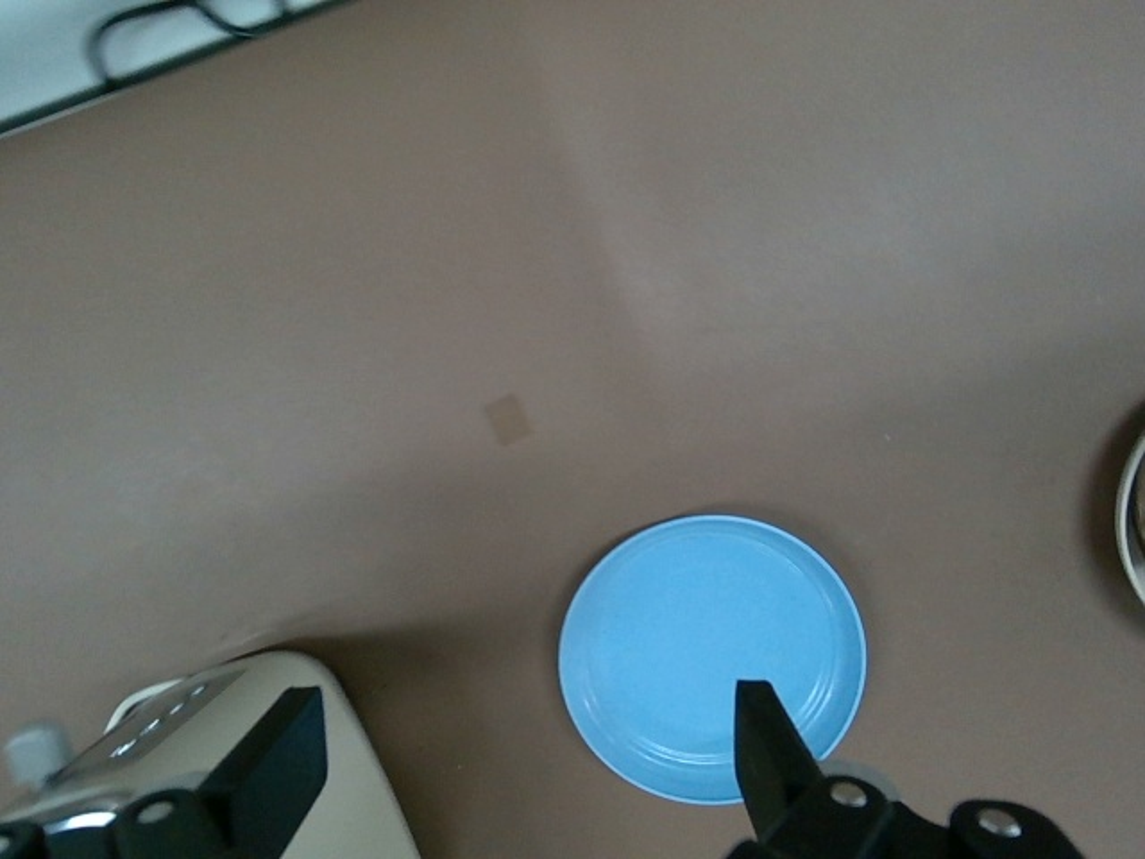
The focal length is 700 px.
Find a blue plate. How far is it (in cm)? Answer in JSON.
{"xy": [702, 603], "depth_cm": 46.5}
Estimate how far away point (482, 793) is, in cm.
49.4
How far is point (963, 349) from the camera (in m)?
0.445
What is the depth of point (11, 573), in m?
0.490
